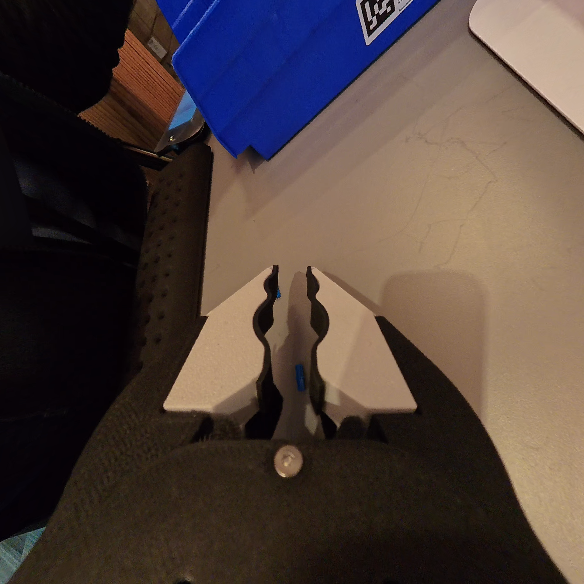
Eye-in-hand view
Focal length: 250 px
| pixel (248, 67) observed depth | 169 millimetres |
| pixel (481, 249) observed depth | 125 millimetres |
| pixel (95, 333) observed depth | 234 millimetres |
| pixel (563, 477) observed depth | 91 millimetres |
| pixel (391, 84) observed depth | 187 millimetres |
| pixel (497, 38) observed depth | 148 millimetres |
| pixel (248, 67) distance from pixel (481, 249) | 190 millimetres |
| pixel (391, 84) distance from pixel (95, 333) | 333 millimetres |
